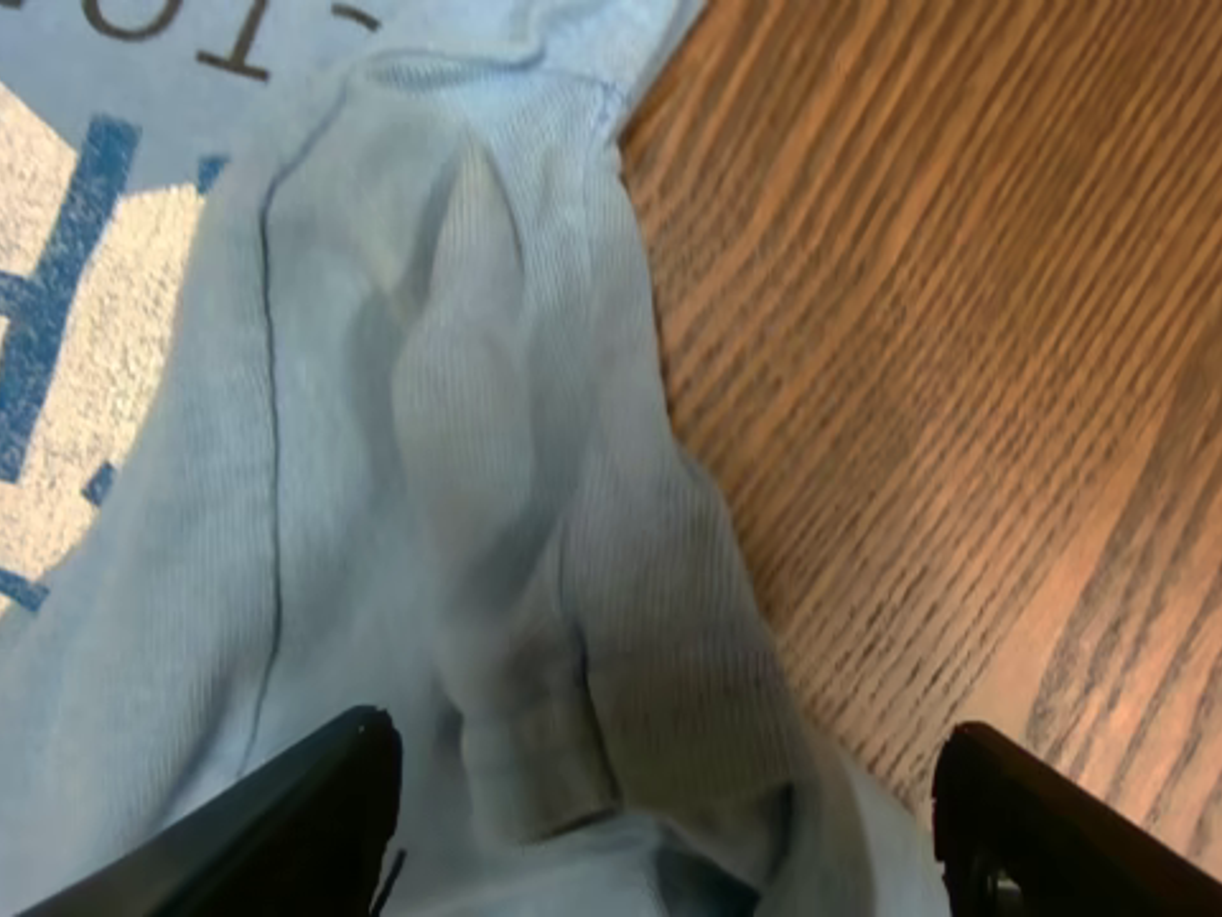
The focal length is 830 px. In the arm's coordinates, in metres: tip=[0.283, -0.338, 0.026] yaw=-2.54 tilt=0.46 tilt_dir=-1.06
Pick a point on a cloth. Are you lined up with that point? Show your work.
Cloth: pixel (505, 625)
Spot straight below the gripper: (660, 678)
Gap right in the picture ≈ -0.018 m
Gap up in the picture ≈ 0.016 m
Picture right, in the arm's axes = (cos(yaw), sin(yaw)) = (cos(-2.54), sin(-2.54)) = (-0.824, -0.566)
Picture up, in the arm's axes = (-sin(yaw), cos(yaw)) = (0.566, -0.824)
Move = gap right * picture right + gap up * picture up = -0.018 * (-0.824, -0.566) + 0.016 * (0.566, -0.824) = (0.024, -0.003) m
Target = tip + move = (0.283, -0.338) + (0.024, -0.003) = (0.307, -0.341) m
Distance to move = sqrt(0.024^2 + (-0.003)^2) = 0.024 m
Lined up (within 0.02 m)? 0.024 >= 0.02, so no
